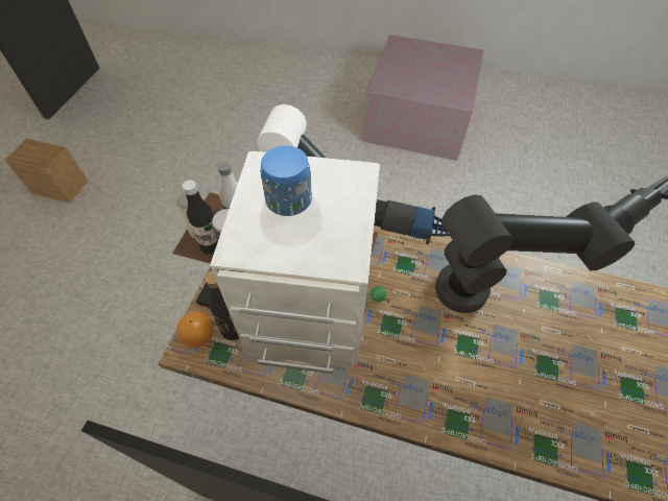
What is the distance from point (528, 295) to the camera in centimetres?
112.2

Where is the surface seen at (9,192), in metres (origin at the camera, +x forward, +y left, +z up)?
(2.389, 1.710, 0.306)

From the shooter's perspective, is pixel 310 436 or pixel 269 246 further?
pixel 310 436

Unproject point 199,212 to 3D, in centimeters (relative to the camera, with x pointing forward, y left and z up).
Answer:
(106.0, 31.4, 8.9)

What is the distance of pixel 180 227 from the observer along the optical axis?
2265 mm

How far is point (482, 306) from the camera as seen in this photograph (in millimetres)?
1097

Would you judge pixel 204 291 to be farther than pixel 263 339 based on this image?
Yes

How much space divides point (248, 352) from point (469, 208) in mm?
559

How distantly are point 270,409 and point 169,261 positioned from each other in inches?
34.27

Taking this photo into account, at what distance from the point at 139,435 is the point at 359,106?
83.90 inches

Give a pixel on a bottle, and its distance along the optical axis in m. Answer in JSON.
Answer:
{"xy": [199, 218], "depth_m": 1.068}

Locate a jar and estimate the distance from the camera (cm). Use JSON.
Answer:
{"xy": [286, 181], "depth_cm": 72.3}

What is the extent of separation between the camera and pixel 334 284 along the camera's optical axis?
0.730 m

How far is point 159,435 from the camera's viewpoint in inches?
66.92

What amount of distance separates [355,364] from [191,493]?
3.270 ft

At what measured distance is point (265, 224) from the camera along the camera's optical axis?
2.577 feet

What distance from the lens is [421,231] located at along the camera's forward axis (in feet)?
3.477

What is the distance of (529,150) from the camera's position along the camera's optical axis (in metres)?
2.595

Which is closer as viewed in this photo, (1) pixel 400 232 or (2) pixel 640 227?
(1) pixel 400 232
